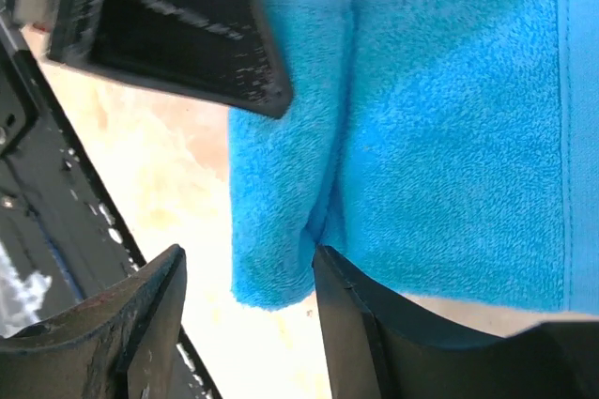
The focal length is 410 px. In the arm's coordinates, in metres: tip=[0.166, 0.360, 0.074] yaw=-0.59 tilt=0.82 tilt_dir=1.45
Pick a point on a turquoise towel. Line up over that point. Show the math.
Turquoise towel: pixel (437, 164)
Where the gripper would land: (272, 240)
Error right in the picture: about 0.060 m
Error up in the picture: about 0.031 m
Picture right, in the arm's axes = (cos(yaw), sin(yaw)) = (cos(-0.59), sin(-0.59)) = (0.831, -0.556)
Picture up, in the arm's axes = (-sin(yaw), cos(yaw)) = (0.556, 0.831)
Move = error right * picture right + error up * picture up = 0.060 * (0.831, -0.556) + 0.031 * (0.556, 0.831) = (0.067, -0.008) m
Target = tip + move = (0.166, 0.360) + (0.067, -0.008) = (0.233, 0.352) m
Length of the move = sqrt(0.067^2 + (-0.008)^2) = 0.067 m
Lined up before the move (within 0.02 m)? 0.067 >= 0.02, so no
